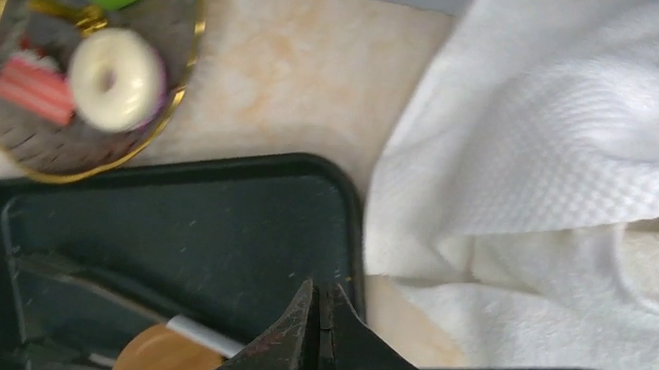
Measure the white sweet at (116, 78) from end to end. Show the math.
Physical span ≈ 6.7 cm
Edge pixels: (102, 30), (131, 128)
Apparent span = √((131 - 102)² + (128 - 30)²) = 102 px
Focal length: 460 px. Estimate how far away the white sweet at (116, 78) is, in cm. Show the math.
Depth = focal length · physical span / apparent span = 460 · 6.7 / 102 = 30.2 cm
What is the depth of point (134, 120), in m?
0.31
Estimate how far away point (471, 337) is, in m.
0.24
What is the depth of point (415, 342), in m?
0.30
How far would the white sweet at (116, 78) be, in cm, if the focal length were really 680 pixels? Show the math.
Depth = focal length · physical span / apparent span = 680 · 6.7 / 102 = 44.7 cm
